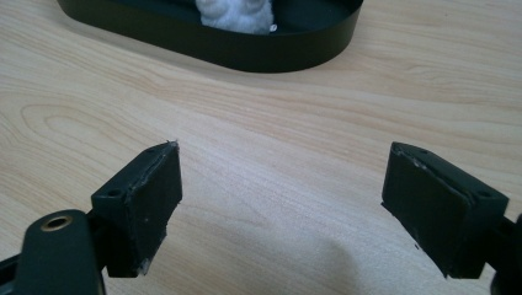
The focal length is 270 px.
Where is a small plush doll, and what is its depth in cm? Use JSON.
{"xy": [236, 15], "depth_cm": 19.5}
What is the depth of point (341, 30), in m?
0.19
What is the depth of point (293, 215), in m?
0.13
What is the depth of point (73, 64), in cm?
19.9
